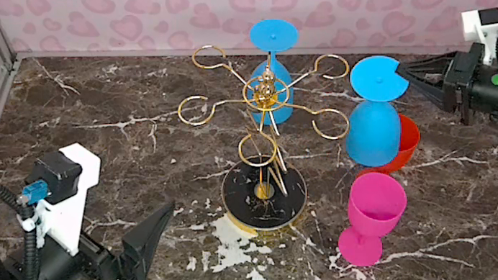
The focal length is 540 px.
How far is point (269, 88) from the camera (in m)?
0.758
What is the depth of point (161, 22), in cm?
120.4
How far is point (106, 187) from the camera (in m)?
1.013
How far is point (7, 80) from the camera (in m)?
1.228
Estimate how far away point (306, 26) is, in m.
1.215
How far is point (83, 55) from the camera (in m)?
1.245
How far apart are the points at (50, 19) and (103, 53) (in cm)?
13.8
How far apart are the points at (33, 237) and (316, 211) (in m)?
0.642
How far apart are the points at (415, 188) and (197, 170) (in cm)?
41.2
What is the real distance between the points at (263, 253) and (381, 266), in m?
0.200
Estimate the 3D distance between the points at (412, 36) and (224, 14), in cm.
43.7
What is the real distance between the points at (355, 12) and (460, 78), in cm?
58.2
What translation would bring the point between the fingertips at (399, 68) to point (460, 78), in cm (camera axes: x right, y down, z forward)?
4.4, 1.6, -9.2
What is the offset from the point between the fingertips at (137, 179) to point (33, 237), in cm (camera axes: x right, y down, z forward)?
-5.6, 2.5, -13.7
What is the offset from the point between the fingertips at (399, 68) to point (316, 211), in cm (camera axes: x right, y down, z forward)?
-7.2, 24.4, 25.9
